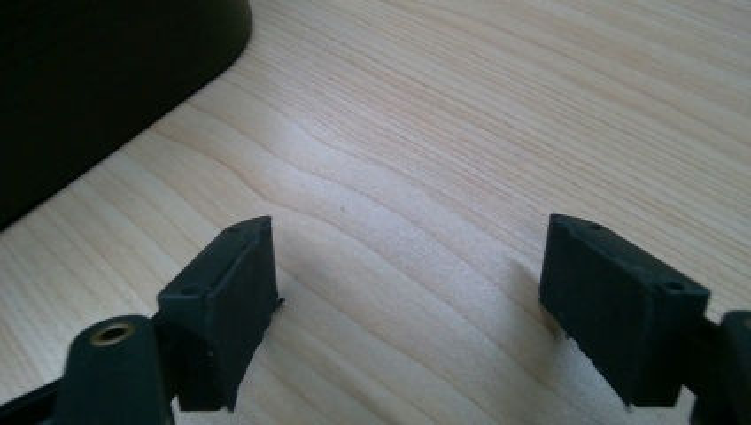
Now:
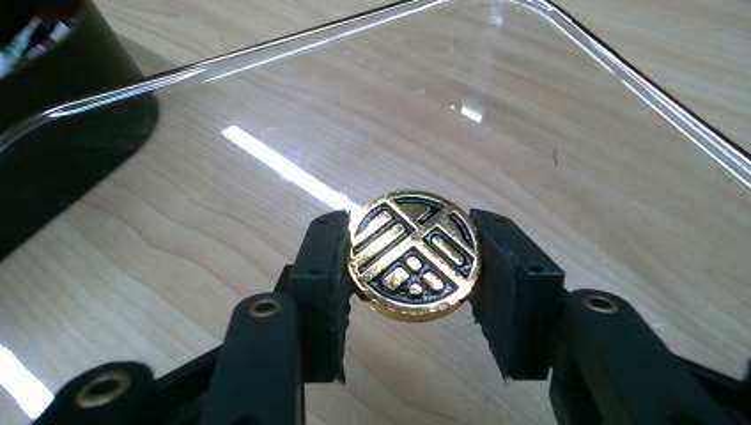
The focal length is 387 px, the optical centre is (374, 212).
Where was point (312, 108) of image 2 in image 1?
[466, 32]
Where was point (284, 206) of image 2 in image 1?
[455, 154]
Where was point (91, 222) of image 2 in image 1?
[168, 160]
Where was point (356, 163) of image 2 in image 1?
[547, 104]
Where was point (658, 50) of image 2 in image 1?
out of view
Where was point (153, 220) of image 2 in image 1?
[262, 162]
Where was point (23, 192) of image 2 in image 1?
[80, 102]
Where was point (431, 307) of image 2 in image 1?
out of view
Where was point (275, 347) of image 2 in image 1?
on the gripper
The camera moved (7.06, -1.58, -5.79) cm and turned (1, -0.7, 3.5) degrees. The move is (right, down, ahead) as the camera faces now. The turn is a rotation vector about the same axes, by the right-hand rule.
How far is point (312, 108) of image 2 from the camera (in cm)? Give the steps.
Same point in image 1: (466, 32)
Lens distortion: small
Without the rotation = (466, 32) rotated by (-1, 0.7, -3.5) degrees = (459, 34)
Disparity in x = 459 − 312 = 147 px
Pixels from centre = 459 − 374 = 85 px
Depth = (focal length × move right − pixels from centre × move ahead) ÷ disparity = (387 × 7.06 − 85 × (-5.79)) ÷ 147 = (2732.22 − (-492.15)) ÷ 147 = 3224.37 ÷ 147 = 21.9 cm
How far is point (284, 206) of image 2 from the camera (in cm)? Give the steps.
Same point in image 1: (455, 154)
Lens distortion: small
Without the rotation = (455, 154) rotated by (-1, 0.7, -3.5) degrees = (456, 156)
Disparity in x = 456 − 284 = 172 px
Pixels from centre = 456 − 374 = 82 px
Depth = (focal length × move right − pixels from centre × move ahead) ÷ disparity = (387 × 7.06 − 82 × (-5.79)) ÷ 172 = (2732.22 − (-474.78)) ÷ 172 = 3207 ÷ 172 = 18.6 cm
